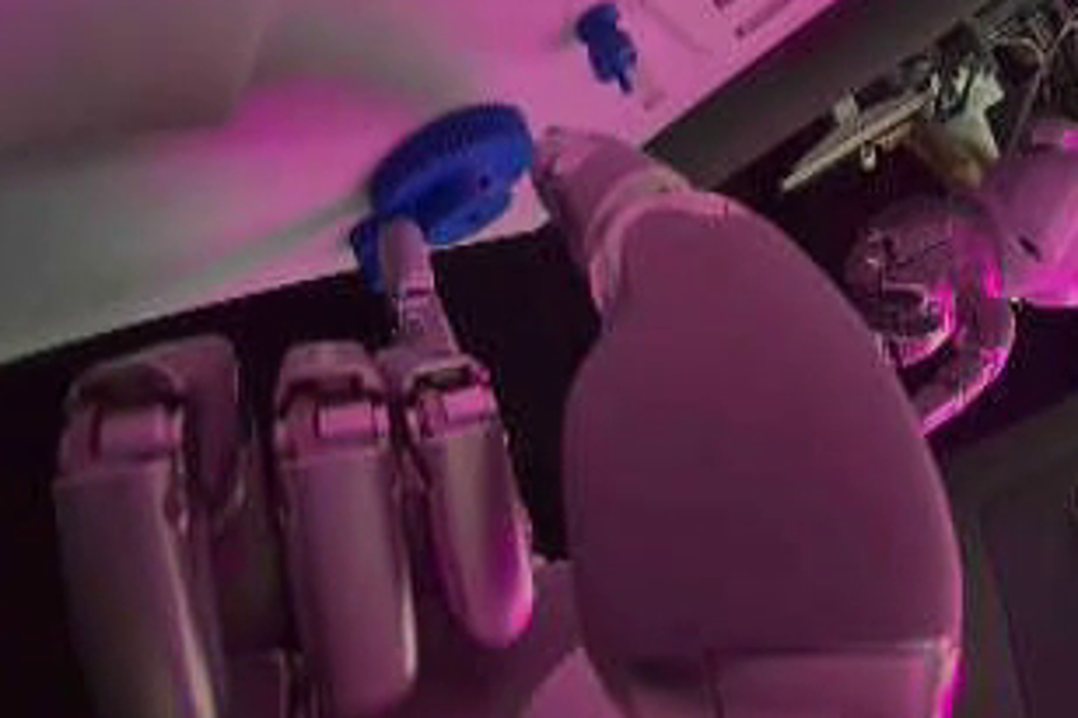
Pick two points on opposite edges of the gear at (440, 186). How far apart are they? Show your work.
Physical size ≈ 7.8 cm
Edge pixels: (352, 246), (530, 127)
Apparent size = sqrt((530 - 352)^2 + (246 - 127)^2) = 214 px
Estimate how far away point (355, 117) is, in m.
0.116
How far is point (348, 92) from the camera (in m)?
0.107
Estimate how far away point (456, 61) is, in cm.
11.9
